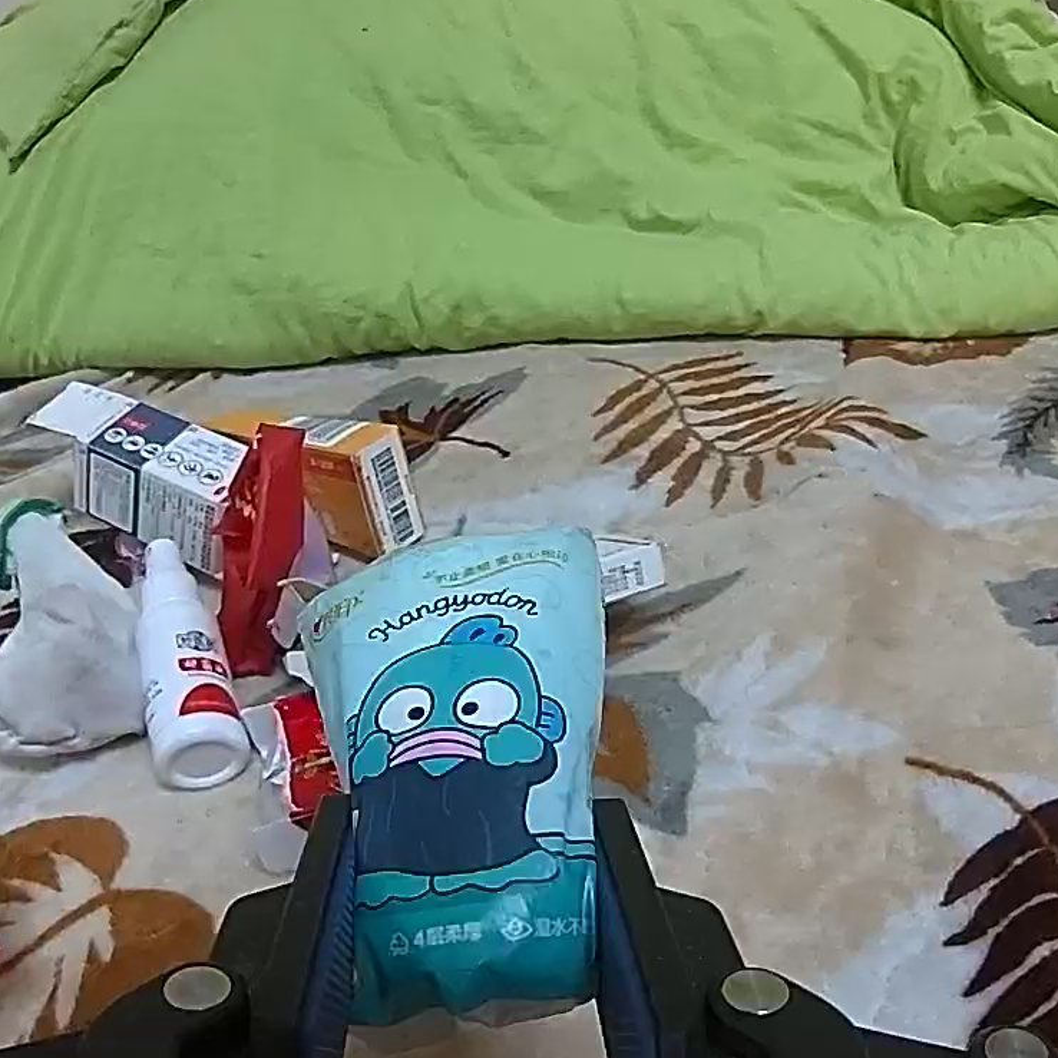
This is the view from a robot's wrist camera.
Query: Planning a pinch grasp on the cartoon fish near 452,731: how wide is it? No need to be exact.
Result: 27 millimeters.
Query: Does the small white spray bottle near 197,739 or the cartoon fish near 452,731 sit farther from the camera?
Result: The small white spray bottle.
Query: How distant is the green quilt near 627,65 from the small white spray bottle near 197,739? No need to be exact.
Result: 511 millimeters.
